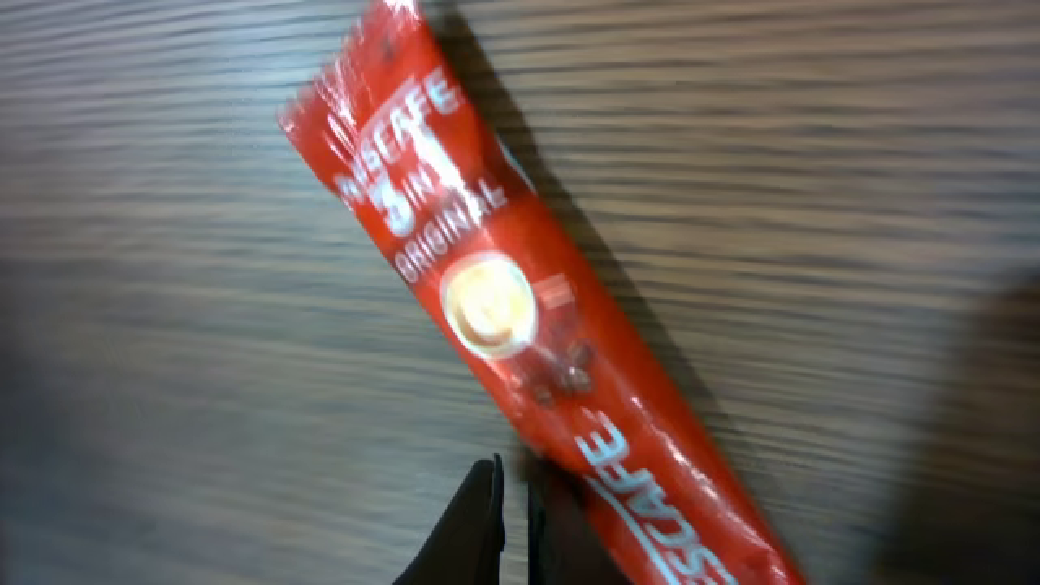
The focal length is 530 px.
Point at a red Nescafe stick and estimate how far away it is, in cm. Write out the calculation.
Pixel: (395, 140)
Edges: (474, 371), (600, 285)
Size in the image = sqrt((600 - 474)^2 + (371 - 285)^2) = 153 px
Real size ≈ 2.5 cm
Depth = focal length * real size / size in the image = 530 * 2.5 / 153 = 8.7 cm
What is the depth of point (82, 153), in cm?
12.0
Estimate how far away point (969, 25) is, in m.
0.071
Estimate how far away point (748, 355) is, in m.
0.087
